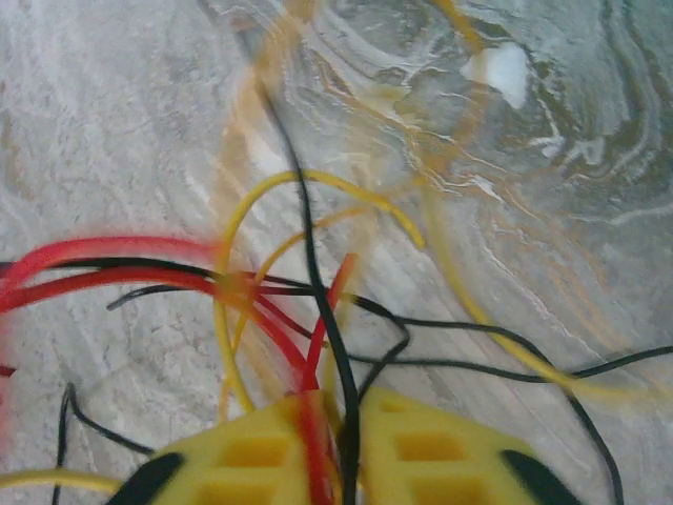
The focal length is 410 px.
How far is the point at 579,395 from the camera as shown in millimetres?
112

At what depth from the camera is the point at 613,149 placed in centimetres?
11.9

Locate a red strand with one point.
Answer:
(310, 420)

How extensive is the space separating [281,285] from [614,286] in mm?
96

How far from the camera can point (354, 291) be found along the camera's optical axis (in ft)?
0.404

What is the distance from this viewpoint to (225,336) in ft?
0.414

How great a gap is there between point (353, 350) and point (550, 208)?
0.071 meters

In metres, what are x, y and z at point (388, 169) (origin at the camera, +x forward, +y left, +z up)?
(0.127, -0.016, 0.026)

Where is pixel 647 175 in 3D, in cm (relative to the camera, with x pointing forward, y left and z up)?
(11.7, -8.9, 2.2)

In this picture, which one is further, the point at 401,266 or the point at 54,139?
the point at 54,139

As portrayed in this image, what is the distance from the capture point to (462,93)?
0.127 m

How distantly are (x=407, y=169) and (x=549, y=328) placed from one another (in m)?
0.062

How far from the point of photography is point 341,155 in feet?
0.424

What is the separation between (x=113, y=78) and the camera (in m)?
0.143

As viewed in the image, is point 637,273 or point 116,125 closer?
point 637,273

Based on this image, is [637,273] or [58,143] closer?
[637,273]

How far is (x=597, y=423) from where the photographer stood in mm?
111

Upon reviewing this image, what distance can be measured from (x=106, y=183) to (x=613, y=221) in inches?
6.28
